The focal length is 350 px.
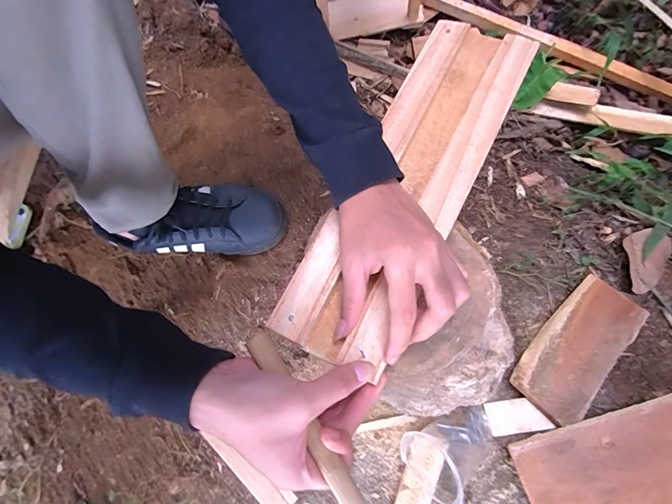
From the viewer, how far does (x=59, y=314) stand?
262mm

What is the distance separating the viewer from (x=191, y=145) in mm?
594

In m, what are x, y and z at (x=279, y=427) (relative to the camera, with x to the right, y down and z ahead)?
(-0.036, 0.115, 0.233)

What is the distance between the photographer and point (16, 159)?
19.69 inches

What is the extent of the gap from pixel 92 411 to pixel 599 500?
0.71m

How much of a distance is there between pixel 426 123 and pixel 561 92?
0.50 m

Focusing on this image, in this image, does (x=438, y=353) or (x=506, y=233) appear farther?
(x=506, y=233)

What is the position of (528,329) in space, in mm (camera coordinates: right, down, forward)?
(244, 99, 436)

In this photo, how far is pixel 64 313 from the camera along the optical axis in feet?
0.86

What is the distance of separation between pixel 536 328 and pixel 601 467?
15.4 centimetres

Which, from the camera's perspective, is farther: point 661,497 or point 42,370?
point 661,497

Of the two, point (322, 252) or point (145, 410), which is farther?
point (322, 252)

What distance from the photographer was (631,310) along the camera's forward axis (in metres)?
0.42

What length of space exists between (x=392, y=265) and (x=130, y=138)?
0.24 m

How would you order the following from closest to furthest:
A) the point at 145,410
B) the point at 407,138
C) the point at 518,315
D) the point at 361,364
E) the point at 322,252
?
the point at 145,410, the point at 361,364, the point at 322,252, the point at 407,138, the point at 518,315

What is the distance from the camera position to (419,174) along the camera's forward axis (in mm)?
350

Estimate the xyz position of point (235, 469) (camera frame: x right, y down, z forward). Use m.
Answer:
(-0.126, 0.276, 0.451)

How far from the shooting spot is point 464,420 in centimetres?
37.5

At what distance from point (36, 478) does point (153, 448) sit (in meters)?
0.25

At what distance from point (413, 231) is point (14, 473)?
78.8cm

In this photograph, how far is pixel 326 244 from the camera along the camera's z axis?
1.075 feet

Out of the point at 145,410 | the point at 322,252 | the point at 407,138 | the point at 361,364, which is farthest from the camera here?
the point at 407,138

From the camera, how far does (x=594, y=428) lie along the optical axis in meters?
0.36
